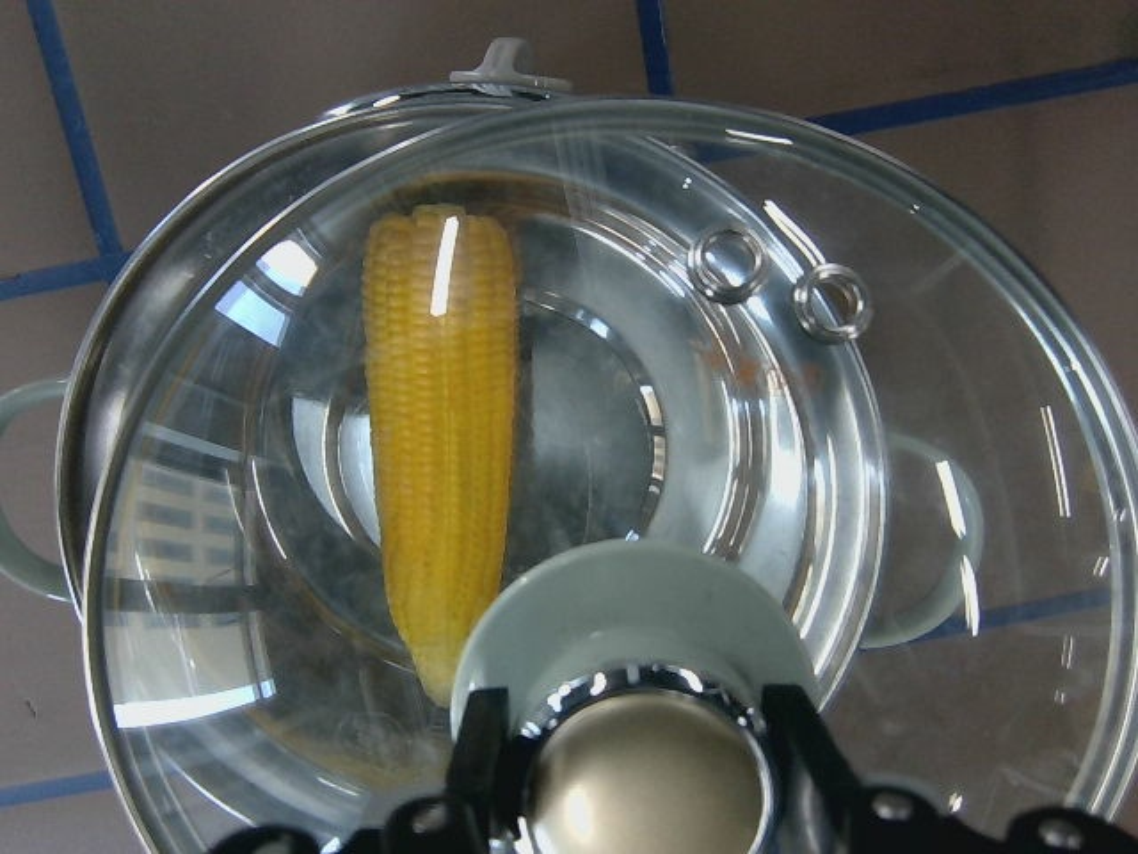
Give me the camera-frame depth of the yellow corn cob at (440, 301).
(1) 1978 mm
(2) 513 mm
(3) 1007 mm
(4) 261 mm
4
